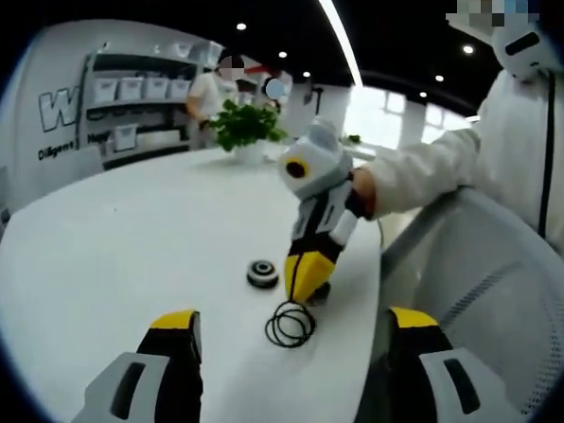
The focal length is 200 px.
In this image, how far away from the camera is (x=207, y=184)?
618mm

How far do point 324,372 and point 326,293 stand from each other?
0.331ft

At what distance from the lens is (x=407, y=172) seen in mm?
247

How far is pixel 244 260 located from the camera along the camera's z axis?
0.299 metres

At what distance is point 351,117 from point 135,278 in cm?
534.7

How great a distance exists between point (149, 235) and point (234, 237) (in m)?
0.168

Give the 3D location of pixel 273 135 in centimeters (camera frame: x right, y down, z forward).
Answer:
(-3.8, -33.7, 84.8)

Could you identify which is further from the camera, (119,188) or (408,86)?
(408,86)

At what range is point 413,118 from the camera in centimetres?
388.6

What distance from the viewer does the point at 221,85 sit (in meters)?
1.364

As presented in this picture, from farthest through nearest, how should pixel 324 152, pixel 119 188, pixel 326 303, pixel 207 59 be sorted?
pixel 207 59 > pixel 119 188 > pixel 326 303 > pixel 324 152

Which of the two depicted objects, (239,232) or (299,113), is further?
(299,113)

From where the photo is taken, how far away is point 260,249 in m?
0.330

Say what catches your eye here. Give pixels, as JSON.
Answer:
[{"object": "rubber rings", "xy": [290, 326]}]

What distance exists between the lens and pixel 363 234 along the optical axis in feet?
1.379

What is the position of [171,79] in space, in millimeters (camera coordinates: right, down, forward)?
(-1250, -1484, 1643)

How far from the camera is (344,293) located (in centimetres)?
25.3

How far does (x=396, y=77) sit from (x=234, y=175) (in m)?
4.632
